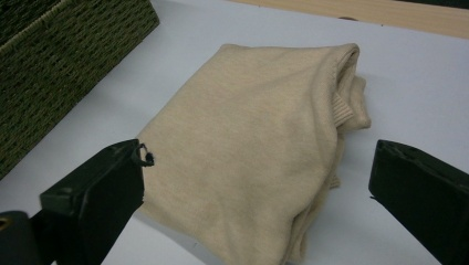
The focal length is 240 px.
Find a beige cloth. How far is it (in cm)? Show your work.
Pixel: (243, 136)
Edges: (198, 239), (296, 48)
Size in the image = √((296 − 198)² + (239 − 48)²) = 215 px
Physical size ≈ 23.0 cm
Depth = focal length × physical size ÷ size in the image = 240 × 23.0 ÷ 215 = 25.7 cm
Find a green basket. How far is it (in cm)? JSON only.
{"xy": [68, 38], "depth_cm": 34.2}
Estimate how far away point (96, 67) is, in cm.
39.2
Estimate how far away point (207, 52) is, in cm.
39.1
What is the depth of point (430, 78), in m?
0.288
